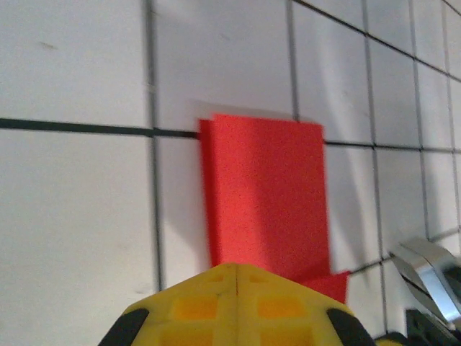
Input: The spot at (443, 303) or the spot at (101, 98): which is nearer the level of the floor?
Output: The spot at (101, 98)
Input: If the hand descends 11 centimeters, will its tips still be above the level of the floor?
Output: No
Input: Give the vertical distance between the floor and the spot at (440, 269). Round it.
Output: 6 centimeters
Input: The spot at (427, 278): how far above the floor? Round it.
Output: 5 centimeters
